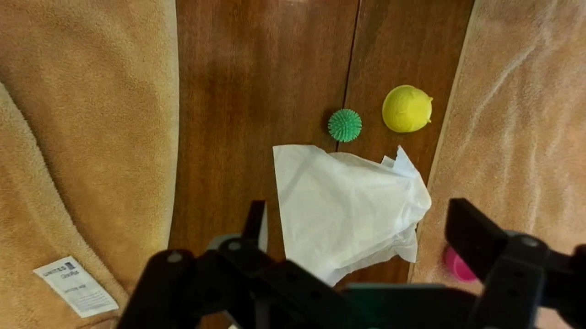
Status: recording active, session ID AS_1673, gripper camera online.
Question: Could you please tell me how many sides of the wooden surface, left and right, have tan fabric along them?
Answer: Two sides of the wooden surface have tan fabric along them.

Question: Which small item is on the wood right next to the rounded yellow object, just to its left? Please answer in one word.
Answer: Ball

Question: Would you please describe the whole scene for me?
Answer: A dark gripper is held over a brown wooden surface with tan, fuzzy fabric on either side. On the wood are a small green spiky ball, a rounded yellow object and a crumpled white sheet. A pink object is partly hidden behind the gripper on the right, and a white label is visible on the fabric at the lower left.

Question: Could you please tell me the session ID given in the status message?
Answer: The session ID is AS_1673.

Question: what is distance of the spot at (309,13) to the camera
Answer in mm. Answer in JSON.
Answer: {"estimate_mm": 379}

